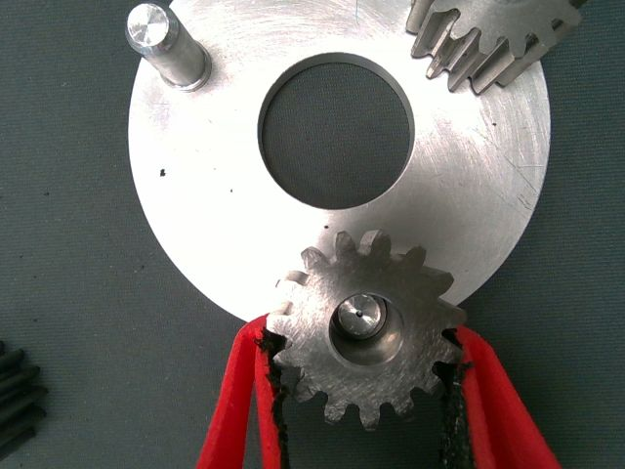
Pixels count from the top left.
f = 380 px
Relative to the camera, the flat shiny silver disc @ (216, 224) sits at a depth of 12 cm.
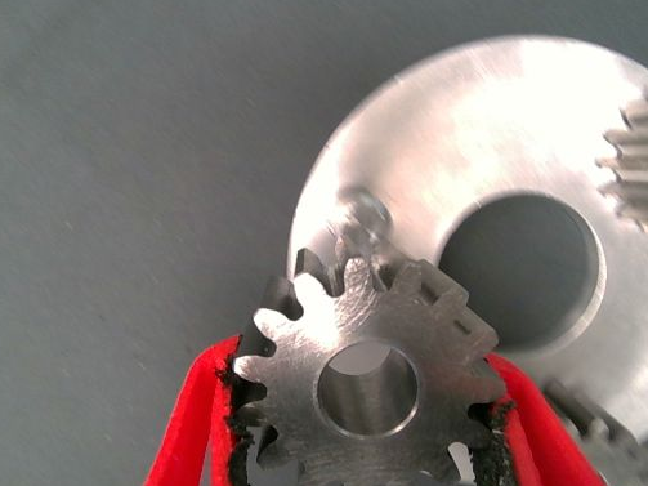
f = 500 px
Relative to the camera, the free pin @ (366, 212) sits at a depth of 14 cm.
